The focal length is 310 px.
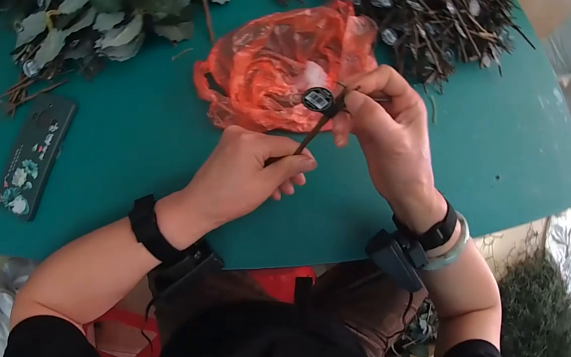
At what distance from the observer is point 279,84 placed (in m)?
0.35

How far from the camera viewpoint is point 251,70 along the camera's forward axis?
353 mm

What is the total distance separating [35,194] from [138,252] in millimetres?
171

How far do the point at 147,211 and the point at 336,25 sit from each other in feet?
1.02

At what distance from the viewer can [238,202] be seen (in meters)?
0.26

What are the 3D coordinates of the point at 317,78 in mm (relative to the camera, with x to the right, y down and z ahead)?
(41, -120, 361)

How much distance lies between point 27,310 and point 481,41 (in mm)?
684

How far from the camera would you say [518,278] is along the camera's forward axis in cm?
106.7

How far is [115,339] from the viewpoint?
0.88 metres

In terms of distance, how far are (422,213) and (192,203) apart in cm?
20.2

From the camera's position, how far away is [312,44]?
0.37 meters

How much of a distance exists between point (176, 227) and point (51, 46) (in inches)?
10.86

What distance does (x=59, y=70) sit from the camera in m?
0.32

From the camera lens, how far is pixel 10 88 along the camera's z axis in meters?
0.30

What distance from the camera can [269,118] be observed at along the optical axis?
1.090 feet

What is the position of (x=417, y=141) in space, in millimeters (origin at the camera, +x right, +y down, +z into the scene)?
(107, -28, 232)

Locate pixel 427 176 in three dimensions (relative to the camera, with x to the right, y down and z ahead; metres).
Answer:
(0.122, 0.000, 0.246)

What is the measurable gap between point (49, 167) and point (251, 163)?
0.25m
